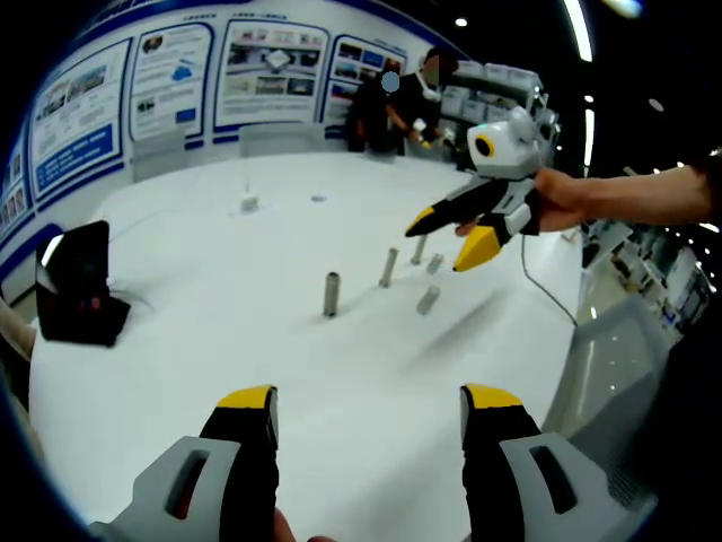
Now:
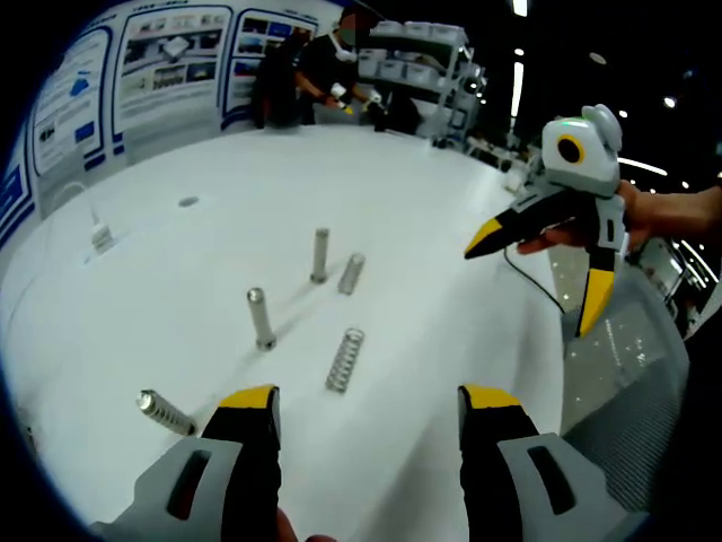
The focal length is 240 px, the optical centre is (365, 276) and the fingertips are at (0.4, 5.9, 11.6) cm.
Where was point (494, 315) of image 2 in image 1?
[513, 325]
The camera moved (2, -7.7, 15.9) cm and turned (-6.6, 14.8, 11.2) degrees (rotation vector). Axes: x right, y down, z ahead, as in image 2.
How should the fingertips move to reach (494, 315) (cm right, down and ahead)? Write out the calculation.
In image 1: (513, 325)
Lens distortion: too large to triangulate
Depth by eye ≈ 25.1 cm
Right of the camera ≈ 15.3 cm
Down from the camera ≈ 4.6 cm
Offset = (right, down, depth) − fingertips = (15.3, 4.6, 25.1) − (0.4, 5.9, 11.6) = (14.9, -1.3, 13.5) cm
Between the fingers? no
